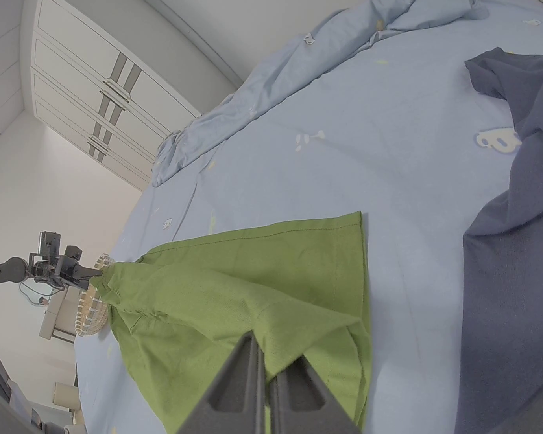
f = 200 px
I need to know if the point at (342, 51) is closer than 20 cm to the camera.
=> No.
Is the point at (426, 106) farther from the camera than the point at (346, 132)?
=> No.
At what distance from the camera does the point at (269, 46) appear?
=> 115.5 cm.
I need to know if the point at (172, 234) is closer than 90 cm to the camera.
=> Yes.
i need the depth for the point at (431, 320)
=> 9.6 cm.
